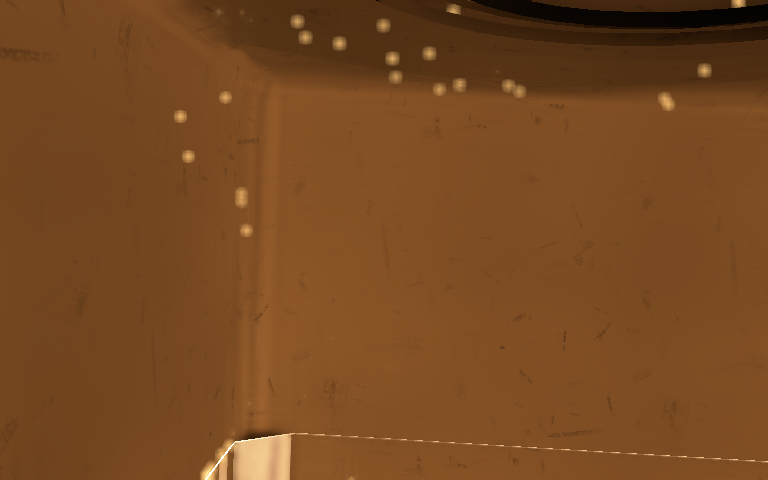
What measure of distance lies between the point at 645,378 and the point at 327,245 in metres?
0.17

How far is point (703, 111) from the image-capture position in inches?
11.20

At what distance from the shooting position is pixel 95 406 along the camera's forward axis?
155 mm

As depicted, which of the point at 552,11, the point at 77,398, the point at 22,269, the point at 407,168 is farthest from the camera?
the point at 407,168

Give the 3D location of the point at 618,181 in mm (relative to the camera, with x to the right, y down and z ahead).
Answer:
(114, -28, 290)

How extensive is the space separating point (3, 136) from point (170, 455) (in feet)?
0.45

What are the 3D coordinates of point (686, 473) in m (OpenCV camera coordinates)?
(0.151, 0.117, 0.299)

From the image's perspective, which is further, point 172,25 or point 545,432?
point 545,432

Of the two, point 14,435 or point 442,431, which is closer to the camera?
point 14,435

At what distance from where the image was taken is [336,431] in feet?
0.99

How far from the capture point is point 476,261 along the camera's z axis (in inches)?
11.60

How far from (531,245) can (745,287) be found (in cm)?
10.6

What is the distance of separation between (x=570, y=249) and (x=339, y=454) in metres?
0.15

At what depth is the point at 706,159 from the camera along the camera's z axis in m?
0.29

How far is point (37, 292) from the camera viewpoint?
5.04 inches

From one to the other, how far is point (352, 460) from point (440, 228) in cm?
12.6

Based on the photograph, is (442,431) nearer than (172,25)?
No

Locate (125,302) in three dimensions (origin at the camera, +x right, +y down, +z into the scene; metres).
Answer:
(-0.073, 0.018, 0.170)

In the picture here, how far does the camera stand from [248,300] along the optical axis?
0.29 metres

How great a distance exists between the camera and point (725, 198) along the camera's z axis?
0.947ft

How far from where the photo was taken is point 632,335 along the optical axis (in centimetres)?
29.5

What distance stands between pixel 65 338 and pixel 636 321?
0.25 m

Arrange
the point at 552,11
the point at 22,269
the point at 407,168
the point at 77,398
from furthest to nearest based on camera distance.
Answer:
the point at 407,168, the point at 552,11, the point at 77,398, the point at 22,269
